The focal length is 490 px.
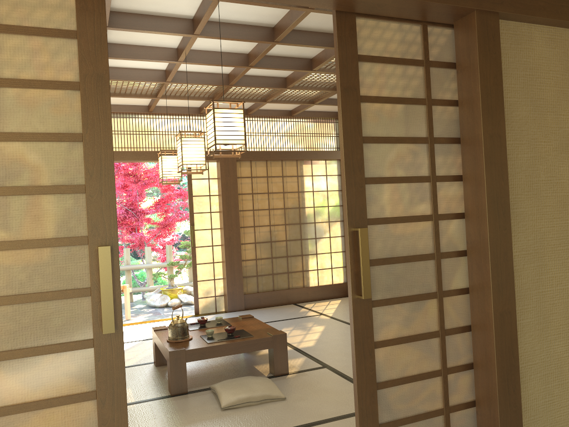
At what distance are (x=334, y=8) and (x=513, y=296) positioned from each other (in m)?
1.50

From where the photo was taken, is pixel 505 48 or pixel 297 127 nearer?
pixel 505 48

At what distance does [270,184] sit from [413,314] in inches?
216

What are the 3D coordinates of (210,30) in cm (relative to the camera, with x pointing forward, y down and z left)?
(415, -154, 62)

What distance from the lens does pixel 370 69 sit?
86.2 inches

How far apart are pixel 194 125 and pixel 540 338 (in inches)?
226

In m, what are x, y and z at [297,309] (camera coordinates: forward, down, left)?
(7.07, 1.38, -0.18)

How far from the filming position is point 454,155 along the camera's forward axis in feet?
7.74

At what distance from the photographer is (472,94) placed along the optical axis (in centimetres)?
224

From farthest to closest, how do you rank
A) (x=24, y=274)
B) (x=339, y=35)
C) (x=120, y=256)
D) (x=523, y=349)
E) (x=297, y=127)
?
(x=120, y=256)
(x=297, y=127)
(x=523, y=349)
(x=339, y=35)
(x=24, y=274)

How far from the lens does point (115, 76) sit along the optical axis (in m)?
5.23

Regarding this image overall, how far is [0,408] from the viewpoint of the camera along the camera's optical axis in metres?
1.61

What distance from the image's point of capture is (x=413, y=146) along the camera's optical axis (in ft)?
7.44

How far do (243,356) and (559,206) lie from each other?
3.32 metres

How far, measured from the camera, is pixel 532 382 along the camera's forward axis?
234 centimetres

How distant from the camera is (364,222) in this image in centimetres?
215

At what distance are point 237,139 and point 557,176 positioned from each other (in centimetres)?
194

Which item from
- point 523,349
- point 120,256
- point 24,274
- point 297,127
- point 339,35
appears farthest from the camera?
point 120,256

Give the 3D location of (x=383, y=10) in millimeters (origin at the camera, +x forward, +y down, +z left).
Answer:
(2135, -880, -427)

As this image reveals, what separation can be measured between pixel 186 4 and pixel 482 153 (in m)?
2.66

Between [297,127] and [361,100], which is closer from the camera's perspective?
[361,100]

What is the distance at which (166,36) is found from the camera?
4.44m

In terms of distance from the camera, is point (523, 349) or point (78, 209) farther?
point (523, 349)
